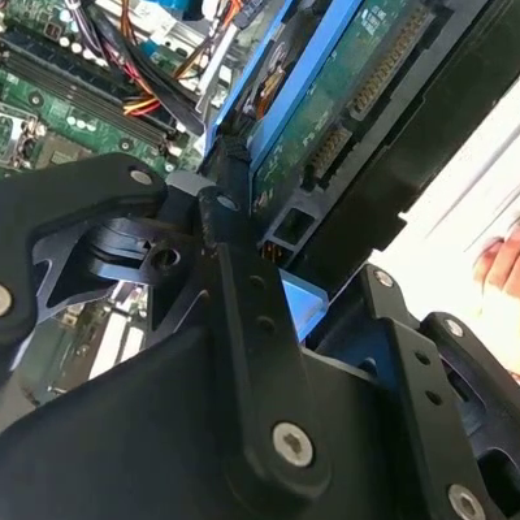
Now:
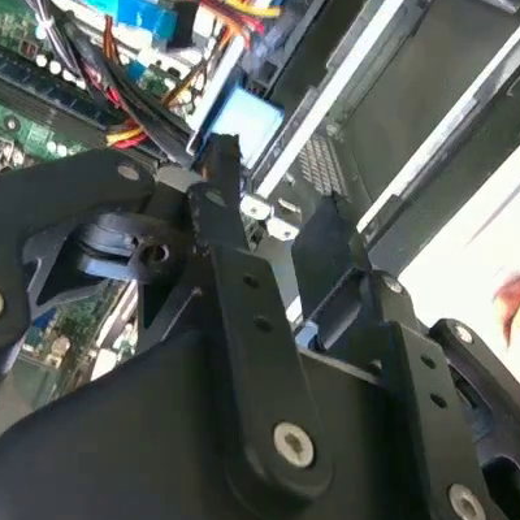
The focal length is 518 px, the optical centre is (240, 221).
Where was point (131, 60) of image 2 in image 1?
[144, 42]
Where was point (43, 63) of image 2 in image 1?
[66, 43]
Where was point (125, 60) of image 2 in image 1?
[139, 41]
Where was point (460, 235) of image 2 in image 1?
[440, 204]
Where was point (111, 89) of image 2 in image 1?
[127, 64]
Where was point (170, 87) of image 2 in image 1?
[178, 65]
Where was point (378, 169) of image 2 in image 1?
hidden
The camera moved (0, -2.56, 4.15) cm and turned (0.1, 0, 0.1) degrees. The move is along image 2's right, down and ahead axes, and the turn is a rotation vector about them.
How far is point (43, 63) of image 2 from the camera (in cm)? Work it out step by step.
Same point in image 1: (66, 43)
Lens distortion: small
With the camera's turn undone = (66, 43) rotated by (-0.1, 0, -0.1) degrees = (66, 44)
Parallax in x = 66 − 43 = 23 px
Pixels from centre = 66 − 240 = -174 px
Depth = (focal length × move right − pixels from centre × move ahead) ÷ parallax = (518 × 0 − (-174) × 4.15) ÷ 23 = (0 − (-722.1)) ÷ 23 = 722.1 ÷ 23 = 31.4 cm
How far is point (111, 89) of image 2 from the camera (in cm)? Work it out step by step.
Same point in image 1: (127, 64)
Lens distortion: small
With the camera's turn undone = (127, 64) rotated by (-0.1, 0, -0.1) degrees = (127, 65)
Parallax in y = 65 − 89 = -24 px
Pixels from centre = 65 − 221 = -156 px
Depth = (focal length × move down − pixels from centre × move ahead) ÷ parallax = (518 × (-2.56) − (-156) × 4.15) ÷ (-24) = (-1326.08 − (-647.4)) ÷ (-24) = -678.68 ÷ (-24) = 28.3 cm
